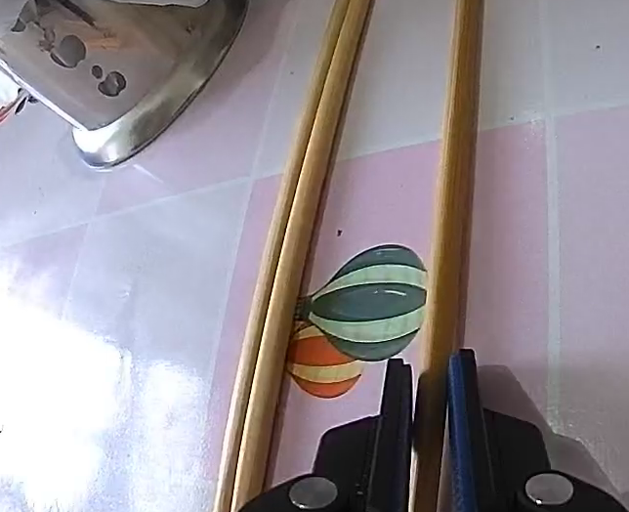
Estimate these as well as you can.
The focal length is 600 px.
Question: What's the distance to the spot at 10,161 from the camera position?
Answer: I'd estimate 370mm.

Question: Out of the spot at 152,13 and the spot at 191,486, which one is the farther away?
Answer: The spot at 152,13 is deeper.

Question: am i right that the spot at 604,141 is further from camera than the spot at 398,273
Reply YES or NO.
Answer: NO

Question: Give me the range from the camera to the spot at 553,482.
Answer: I'd estimate 77mm.

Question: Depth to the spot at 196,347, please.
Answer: I'd estimate 182mm.

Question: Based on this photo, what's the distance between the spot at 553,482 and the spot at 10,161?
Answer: Looks like 393mm.

